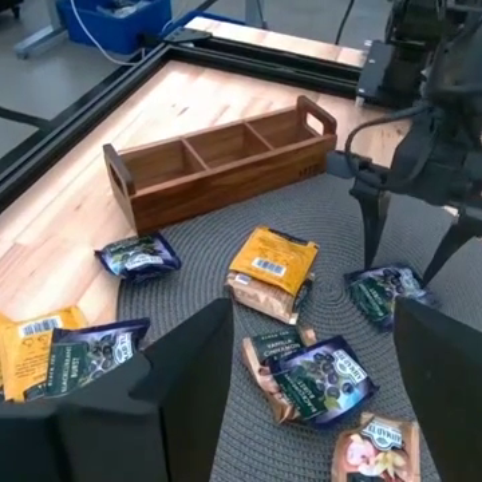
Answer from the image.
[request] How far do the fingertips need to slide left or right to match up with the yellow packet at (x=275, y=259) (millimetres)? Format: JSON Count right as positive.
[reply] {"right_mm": -13}
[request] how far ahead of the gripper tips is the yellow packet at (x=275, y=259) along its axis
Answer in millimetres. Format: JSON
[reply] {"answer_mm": 283}
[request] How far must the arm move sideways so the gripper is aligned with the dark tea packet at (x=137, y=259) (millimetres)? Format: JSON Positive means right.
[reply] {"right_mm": -133}
